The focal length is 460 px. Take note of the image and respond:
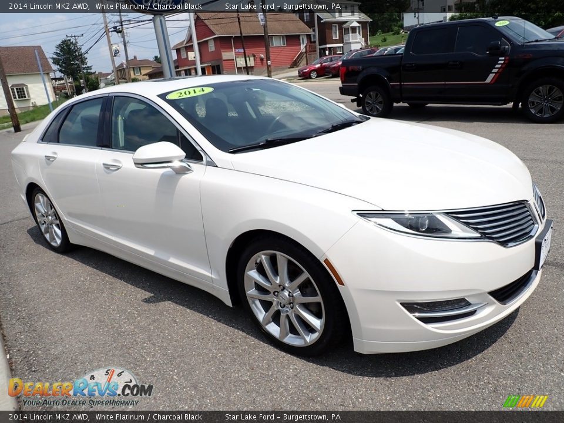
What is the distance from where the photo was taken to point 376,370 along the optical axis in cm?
259

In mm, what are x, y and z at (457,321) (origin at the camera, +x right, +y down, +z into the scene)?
(880, 553, 2301)

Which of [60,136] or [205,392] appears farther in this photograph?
[60,136]

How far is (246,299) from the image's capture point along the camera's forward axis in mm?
2887

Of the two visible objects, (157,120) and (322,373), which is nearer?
(322,373)

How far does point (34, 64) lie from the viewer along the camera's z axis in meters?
58.4

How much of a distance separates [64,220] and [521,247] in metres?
3.85

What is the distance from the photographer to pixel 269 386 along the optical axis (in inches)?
100

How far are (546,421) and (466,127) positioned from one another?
7839mm

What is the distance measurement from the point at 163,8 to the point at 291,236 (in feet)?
24.5

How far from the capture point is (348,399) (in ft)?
7.85

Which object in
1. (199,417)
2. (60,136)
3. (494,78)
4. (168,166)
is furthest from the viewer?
(494,78)

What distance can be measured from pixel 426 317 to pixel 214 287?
1401mm

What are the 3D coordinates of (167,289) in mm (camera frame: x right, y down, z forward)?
(-939, 640, 3768)

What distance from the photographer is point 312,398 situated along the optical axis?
2.42 metres

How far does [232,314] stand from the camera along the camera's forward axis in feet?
10.8

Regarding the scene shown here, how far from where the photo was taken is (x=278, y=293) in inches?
106

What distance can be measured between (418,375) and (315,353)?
580mm

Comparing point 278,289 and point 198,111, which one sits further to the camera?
point 198,111

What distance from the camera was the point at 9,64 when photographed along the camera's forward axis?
2265 inches

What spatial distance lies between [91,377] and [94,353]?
0.24 m

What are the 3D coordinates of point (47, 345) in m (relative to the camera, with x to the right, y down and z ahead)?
(-1.61, 0.92, 3.16)

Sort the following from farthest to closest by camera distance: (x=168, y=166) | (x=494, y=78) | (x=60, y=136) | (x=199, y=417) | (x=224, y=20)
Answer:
(x=224, y=20) > (x=494, y=78) > (x=60, y=136) > (x=168, y=166) > (x=199, y=417)
